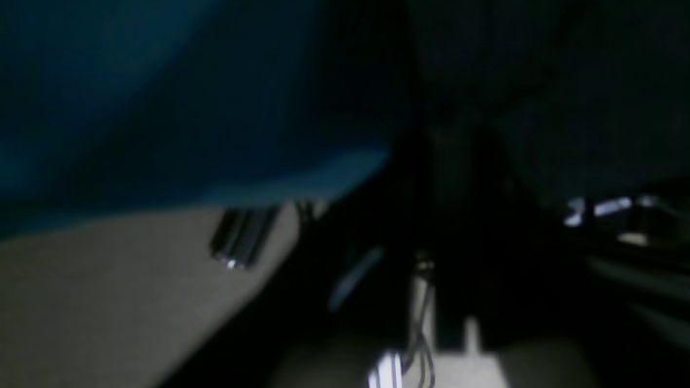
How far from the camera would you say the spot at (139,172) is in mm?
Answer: 132 mm.
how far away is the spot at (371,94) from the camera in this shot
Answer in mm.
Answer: 138 mm from the camera.
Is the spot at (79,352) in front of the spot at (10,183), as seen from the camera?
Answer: no
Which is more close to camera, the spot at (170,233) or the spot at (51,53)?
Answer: The spot at (51,53) is the nearer one.
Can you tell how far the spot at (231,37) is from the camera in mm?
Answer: 131 mm, roughly.
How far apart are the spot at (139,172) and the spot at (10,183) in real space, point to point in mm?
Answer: It's about 24 mm.
